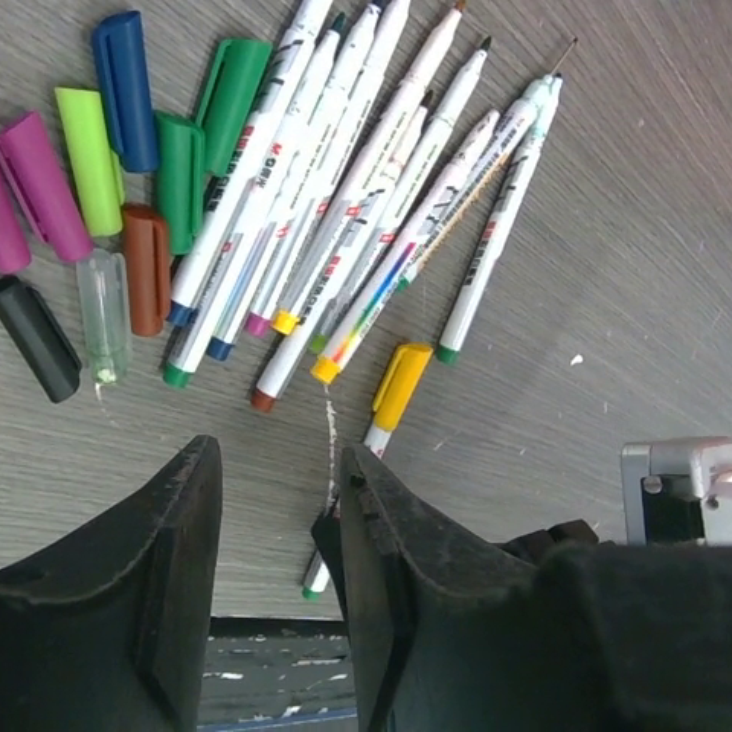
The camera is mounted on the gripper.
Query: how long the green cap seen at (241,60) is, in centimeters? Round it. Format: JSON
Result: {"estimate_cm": 4}
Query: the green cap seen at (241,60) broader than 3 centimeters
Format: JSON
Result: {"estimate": false}
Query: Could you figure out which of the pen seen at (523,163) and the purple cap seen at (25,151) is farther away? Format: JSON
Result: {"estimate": "pen"}
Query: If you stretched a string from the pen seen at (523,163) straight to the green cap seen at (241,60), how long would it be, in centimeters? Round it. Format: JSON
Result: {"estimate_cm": 15}
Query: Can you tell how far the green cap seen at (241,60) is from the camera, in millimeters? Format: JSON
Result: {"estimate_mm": 193}
